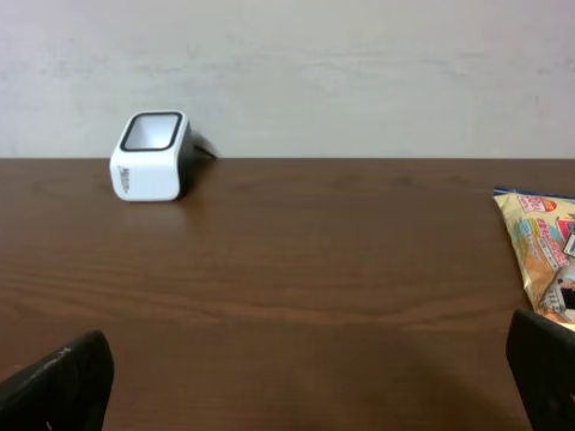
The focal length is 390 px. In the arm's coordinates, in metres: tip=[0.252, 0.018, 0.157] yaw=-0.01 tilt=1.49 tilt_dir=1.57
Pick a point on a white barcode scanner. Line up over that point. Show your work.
White barcode scanner: at (151, 159)
Where the gripper would land: below the picture
Gap right in the picture ≈ -0.189 m
Gap up in the picture ≈ 0.389 m
Picture right, in the arm's axes = (cos(yaw), sin(yaw)) = (cos(-0.01), sin(-0.01)) = (1.000, -0.010)
Picture up, in the arm's axes = (-sin(yaw), cos(yaw)) = (0.010, 1.000)
Move = gap right · picture right + gap up · picture up = -0.189 · (1.000, -0.010) + 0.389 · (0.010, 1.000) = (-0.185, 0.391) m
Goal = tip + move = (0.252, 0.018) + (-0.185, 0.391) = (0.067, 0.409) m
Length of the move = √((-0.185)² + 0.391²) = 0.433 m
Lined up before the move (within 0.02 m)? 0.433 ≥ 0.02, so no
